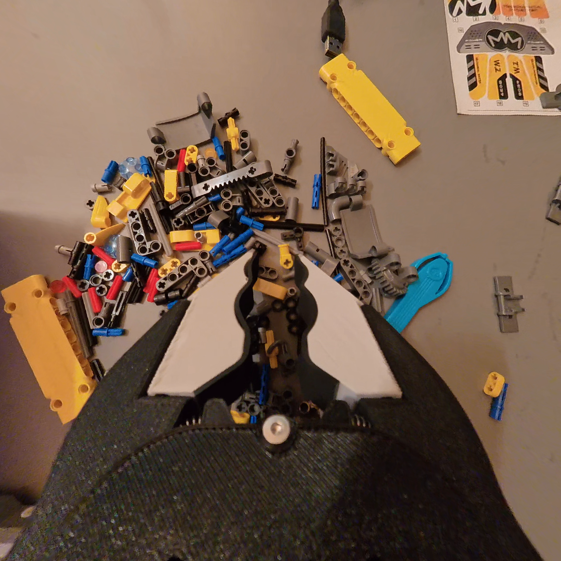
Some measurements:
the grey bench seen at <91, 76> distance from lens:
0.169 m.
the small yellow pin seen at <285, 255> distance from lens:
0.153 m.
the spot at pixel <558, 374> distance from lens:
0.159 m.
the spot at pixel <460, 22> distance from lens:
0.188 m.
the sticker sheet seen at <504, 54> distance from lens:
0.185 m.
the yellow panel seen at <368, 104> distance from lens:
0.168 m.
